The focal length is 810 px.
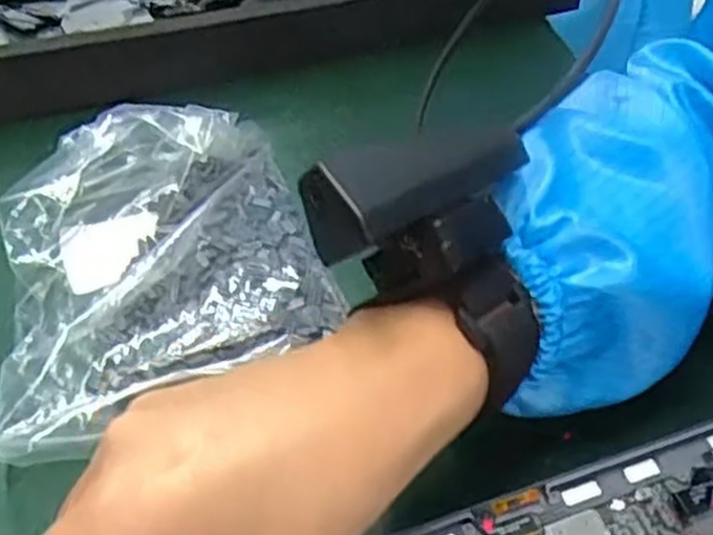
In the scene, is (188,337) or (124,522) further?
(188,337)

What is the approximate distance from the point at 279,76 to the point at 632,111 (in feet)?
0.78

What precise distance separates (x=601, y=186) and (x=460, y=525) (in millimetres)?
129

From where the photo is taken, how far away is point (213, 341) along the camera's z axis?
13.66 inches

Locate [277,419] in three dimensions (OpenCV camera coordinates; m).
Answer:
(-0.022, 0.042, 0.225)

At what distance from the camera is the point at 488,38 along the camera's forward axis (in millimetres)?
509

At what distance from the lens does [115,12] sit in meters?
0.49

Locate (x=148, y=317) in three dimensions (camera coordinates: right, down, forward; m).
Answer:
(-0.093, 0.022, 0.367)

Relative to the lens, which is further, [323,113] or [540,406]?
[323,113]

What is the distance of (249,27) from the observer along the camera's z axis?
468mm

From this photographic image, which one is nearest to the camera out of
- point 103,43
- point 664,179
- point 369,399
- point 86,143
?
point 369,399

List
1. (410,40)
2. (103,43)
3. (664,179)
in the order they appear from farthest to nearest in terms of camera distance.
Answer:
(410,40)
(103,43)
(664,179)

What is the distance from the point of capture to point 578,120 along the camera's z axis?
299mm

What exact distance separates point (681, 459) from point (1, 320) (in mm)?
293

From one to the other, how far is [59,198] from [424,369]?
22.4 cm

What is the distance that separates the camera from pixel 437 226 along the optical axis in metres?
0.24

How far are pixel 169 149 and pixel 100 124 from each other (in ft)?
0.11

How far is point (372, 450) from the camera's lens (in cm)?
22.7

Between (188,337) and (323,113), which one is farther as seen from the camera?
(323,113)

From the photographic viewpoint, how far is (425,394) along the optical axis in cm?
23.4

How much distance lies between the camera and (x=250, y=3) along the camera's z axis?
0.47 meters

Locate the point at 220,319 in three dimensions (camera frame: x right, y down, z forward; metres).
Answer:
(-0.059, 0.023, 0.354)
